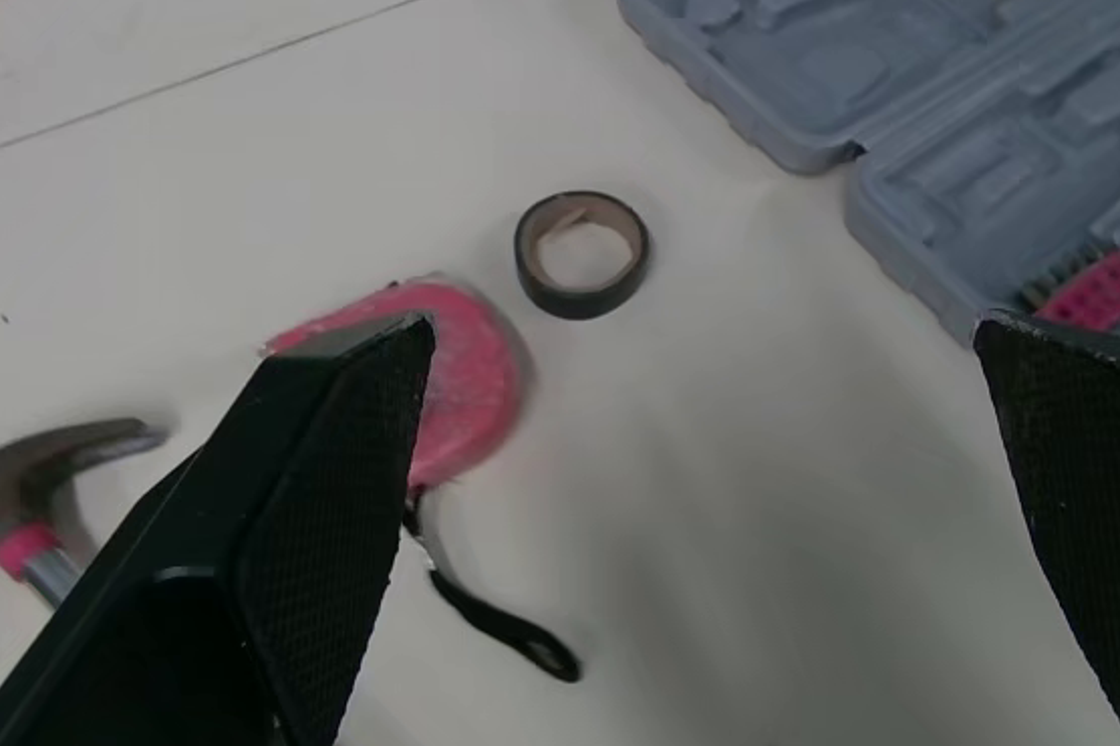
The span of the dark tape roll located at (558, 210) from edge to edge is 1.7 inches.
